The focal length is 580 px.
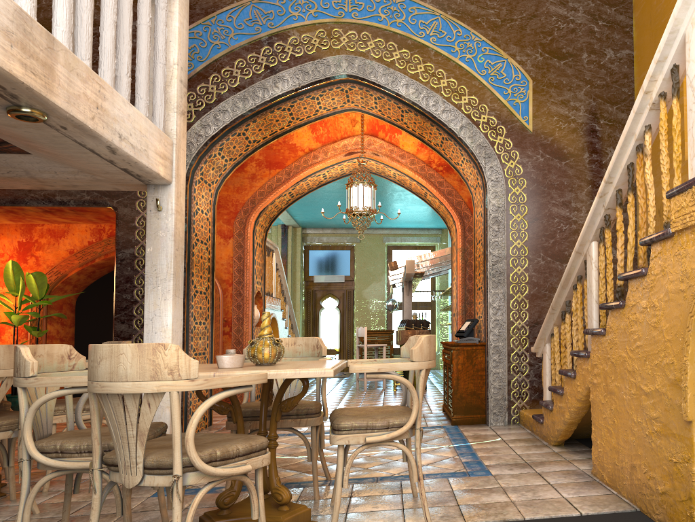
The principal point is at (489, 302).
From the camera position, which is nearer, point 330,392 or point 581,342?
point 581,342

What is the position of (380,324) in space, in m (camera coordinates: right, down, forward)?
(-3.29, 0.68, 17.94)

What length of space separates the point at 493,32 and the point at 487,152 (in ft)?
5.37

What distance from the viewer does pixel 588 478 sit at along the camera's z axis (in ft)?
15.0

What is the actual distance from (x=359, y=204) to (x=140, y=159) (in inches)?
199

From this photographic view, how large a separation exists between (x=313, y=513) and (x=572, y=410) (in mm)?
2414

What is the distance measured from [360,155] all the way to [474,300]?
3258 millimetres

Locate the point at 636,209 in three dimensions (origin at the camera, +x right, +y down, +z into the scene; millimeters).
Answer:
(1991, -1252, 7753)

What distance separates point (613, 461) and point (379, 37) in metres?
5.95

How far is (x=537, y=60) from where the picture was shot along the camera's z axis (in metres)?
7.63

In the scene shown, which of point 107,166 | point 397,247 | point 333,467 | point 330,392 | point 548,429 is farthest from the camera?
point 397,247

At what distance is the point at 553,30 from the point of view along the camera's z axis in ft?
25.2

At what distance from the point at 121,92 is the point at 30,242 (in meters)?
7.30

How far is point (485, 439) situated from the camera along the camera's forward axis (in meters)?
6.33

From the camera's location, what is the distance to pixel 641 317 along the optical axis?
3.78 meters

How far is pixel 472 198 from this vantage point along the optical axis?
8.47 metres

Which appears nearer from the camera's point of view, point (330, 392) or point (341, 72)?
point (341, 72)

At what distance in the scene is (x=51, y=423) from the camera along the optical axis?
10.8ft

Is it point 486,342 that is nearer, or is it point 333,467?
point 333,467

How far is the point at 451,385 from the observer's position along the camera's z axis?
745 centimetres

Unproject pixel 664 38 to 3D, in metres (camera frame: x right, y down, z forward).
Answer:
(1.02, -1.56, 3.42)

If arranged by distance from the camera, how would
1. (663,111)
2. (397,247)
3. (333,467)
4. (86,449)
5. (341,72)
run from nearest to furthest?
(86,449), (663,111), (333,467), (341,72), (397,247)

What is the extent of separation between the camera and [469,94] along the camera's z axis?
7464 millimetres
